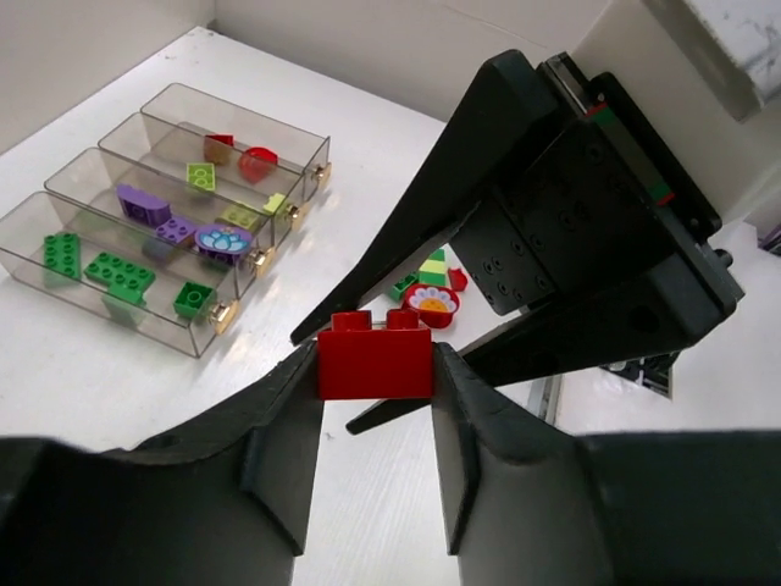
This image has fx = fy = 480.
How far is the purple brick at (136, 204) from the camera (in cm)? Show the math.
Actual size ≈ 5.9 cm
Endpoints: (117, 195), (169, 219)
Size in the image = sqrt((169 - 117)^2 + (219 - 195)^2) = 57 px
Distance = focal length * actual size / size in the image = 480 * 5.9 / 57 = 49.7 cm
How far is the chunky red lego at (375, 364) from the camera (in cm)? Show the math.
Actual size ≈ 2.0 cm
Endpoints: (374, 329), (376, 398)
Size in the image = sqrt((376 - 374)^2 + (398 - 329)^2) = 69 px
Distance = focal length * actual size / size in the image = 480 * 2.0 / 69 = 13.9 cm
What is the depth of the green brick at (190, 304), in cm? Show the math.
Actual size ≈ 3.7 cm
Endpoints: (184, 316), (202, 284)
Size in the image = sqrt((202 - 184)^2 + (316 - 284)^2) = 37 px
Distance = focal length * actual size / size in the image = 480 * 3.7 / 37 = 48.0 cm
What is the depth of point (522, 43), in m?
0.712
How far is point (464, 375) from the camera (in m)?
0.110
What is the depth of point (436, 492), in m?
0.448
